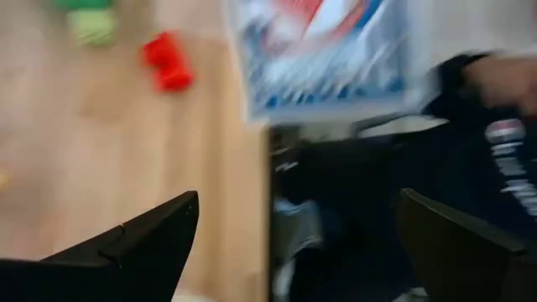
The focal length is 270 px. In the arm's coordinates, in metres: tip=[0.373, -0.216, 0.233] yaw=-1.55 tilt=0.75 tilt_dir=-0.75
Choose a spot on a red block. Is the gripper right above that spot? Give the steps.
Red block: at (166, 65)
Spot straight below the gripper: (165, 198)
Gap right in the picture ≈ -0.012 m
Gap up in the picture ≈ 0.155 m
Picture right, in the arm's axes = (cos(yaw), sin(yaw)) = (cos(-1.55), sin(-1.55)) = (0.021, -1.000)
Picture up, in the arm's axes = (-sin(yaw), cos(yaw)) = (1.000, 0.021)
Move = gap right × picture right + gap up × picture up = -0.012 × (0.021, -1.000) + 0.155 × (1.000, 0.021) = (0.155, 0.015) m
Goal = tip + move = (0.373, -0.216) + (0.155, 0.015) = (0.528, -0.201) m
Length of the move = √(0.155² + 0.015²) = 0.156 m
Lined up (within 0.02 m)? 0.156 ≥ 0.02, so no
